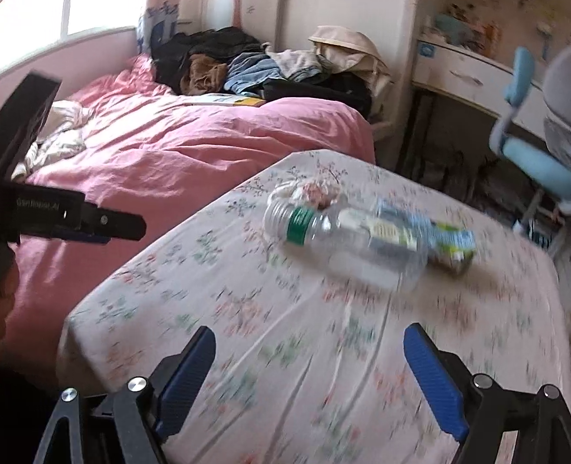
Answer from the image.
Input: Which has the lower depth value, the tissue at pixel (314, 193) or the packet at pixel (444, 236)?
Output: packet
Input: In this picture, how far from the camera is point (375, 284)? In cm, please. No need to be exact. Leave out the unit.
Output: 26
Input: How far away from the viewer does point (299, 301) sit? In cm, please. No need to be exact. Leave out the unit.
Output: 24
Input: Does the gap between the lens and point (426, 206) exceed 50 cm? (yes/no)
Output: no
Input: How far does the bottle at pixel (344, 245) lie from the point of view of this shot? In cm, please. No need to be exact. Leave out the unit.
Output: 24
